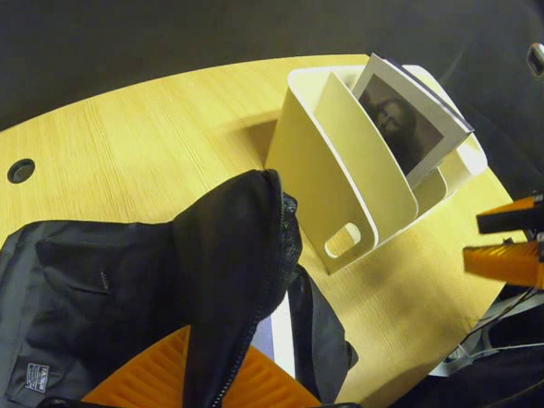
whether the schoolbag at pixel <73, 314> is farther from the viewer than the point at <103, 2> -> no
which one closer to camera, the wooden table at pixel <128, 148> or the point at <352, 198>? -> the point at <352, 198>
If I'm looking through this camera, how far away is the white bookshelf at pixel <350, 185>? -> 30.3 centimeters
